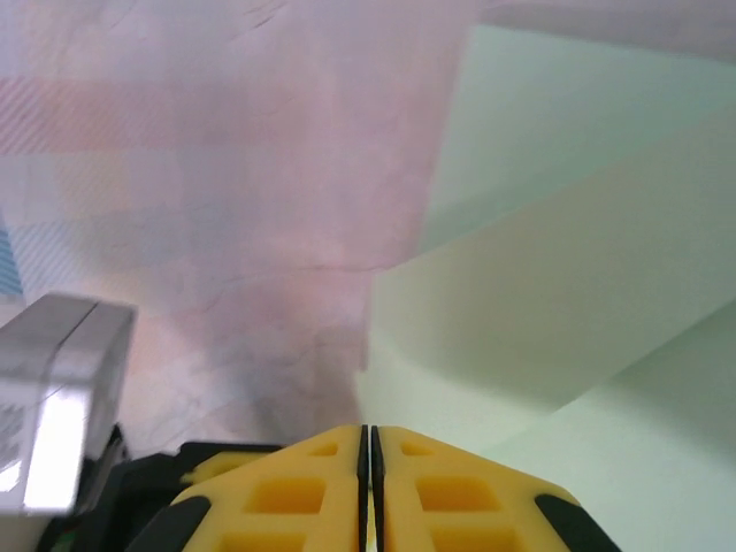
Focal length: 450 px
Operator: How much distance separates the camera from the spot at [559, 137]?
Robot: 9.1 cm
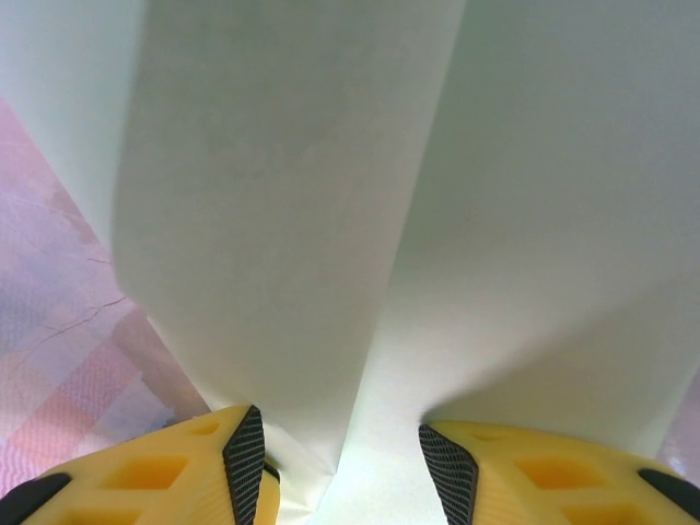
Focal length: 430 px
Operator: How much distance separates the camera from the spot at [305, 356]?
Robot: 7.8 cm
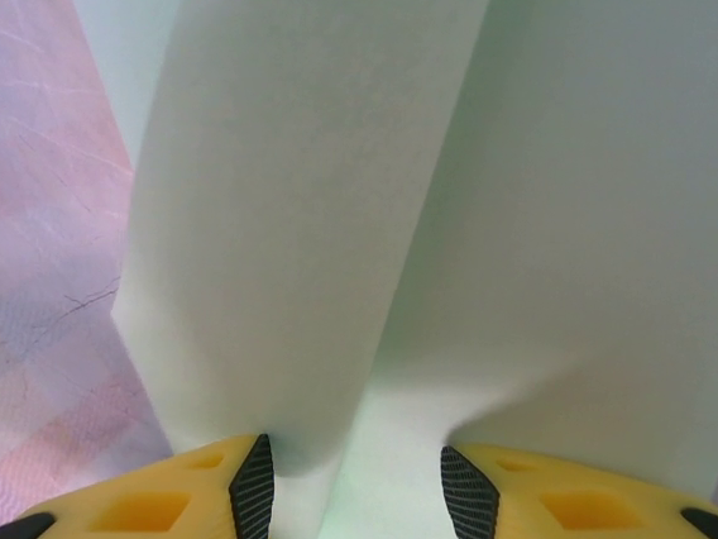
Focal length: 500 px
Operator: How much distance separates the camera from the spot at [417, 182]?
Robot: 6.3 cm
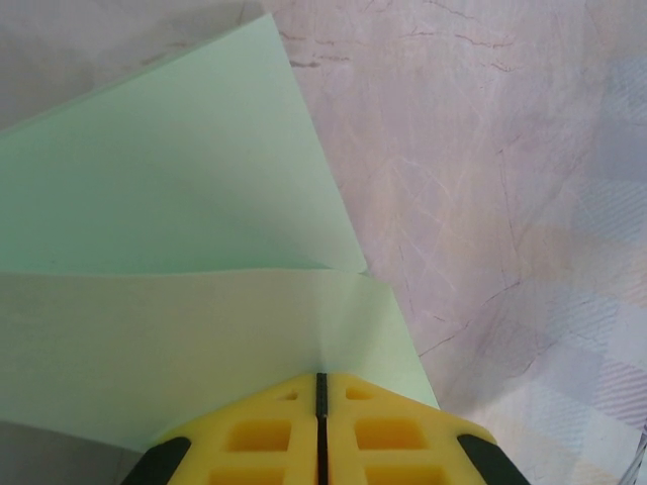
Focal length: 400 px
Operator: How much distance separates the camera from the spot at [254, 60]?
Robot: 6.5 cm
